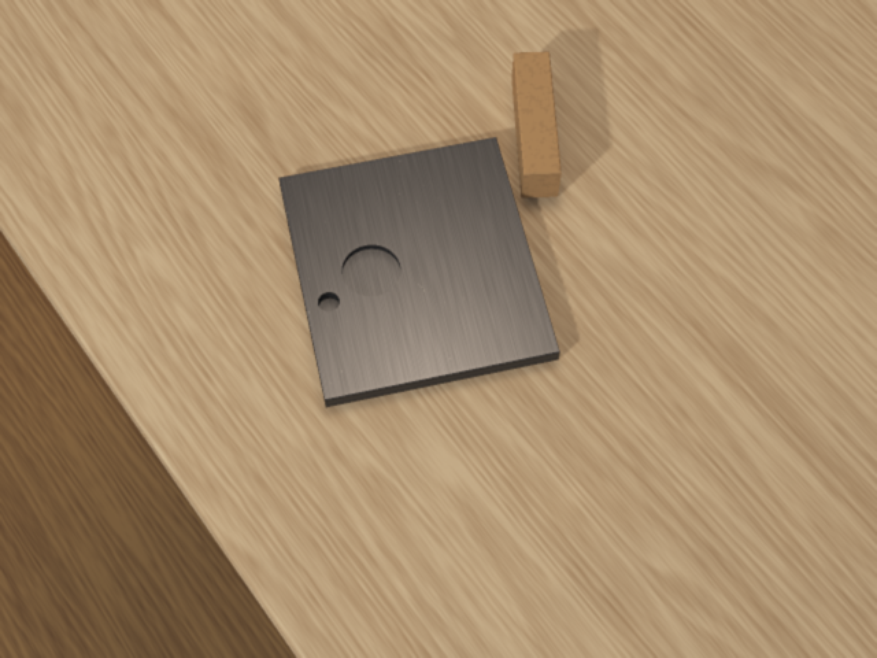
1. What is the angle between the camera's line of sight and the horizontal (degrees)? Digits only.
63
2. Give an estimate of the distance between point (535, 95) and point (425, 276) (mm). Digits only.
134
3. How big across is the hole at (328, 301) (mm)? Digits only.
13
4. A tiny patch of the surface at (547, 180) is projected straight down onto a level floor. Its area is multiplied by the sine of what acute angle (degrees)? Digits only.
1
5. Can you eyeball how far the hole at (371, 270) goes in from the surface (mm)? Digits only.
5
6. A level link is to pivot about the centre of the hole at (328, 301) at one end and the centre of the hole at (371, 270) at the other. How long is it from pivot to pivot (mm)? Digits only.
31
